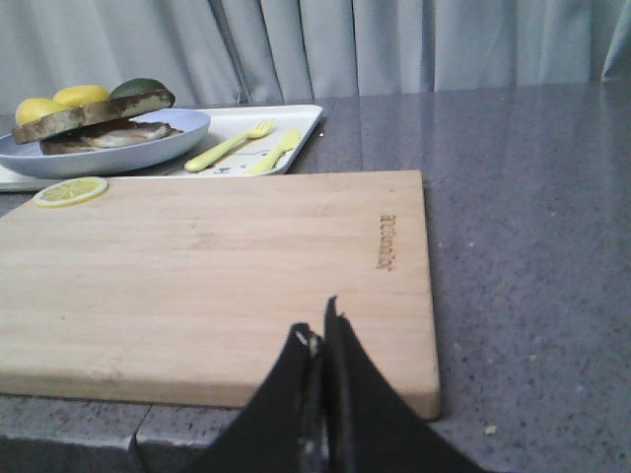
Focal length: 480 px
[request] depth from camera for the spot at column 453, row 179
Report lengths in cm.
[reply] 41.4
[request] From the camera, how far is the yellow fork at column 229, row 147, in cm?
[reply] 52.7
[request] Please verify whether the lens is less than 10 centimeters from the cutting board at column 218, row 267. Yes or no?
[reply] no
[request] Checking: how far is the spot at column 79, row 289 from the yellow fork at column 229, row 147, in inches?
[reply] 11.0
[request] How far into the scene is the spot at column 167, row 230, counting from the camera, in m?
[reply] 0.340
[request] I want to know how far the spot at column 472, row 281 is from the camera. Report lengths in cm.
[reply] 27.7
